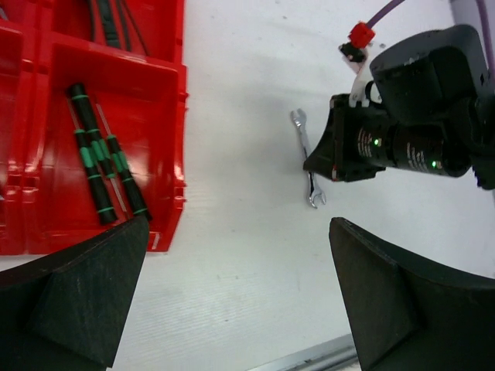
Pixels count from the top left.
Lateral offset direction of the screwdriver near (100, 196) relative to the TCP: left or right? left
In the approach direction, what's the distance between the fingertips and the red tray near (49, 216), in mm? 74
The distance from the gripper fingertips to the small wrench near (298, 116) is what, in mm? 334
sideways move needed to align with the red tray near (49, 216), in mm? left: 180
Tool tip moves 200 millimeters along its heading. Still short of the screwdriver near (100, 196) afterwards? no
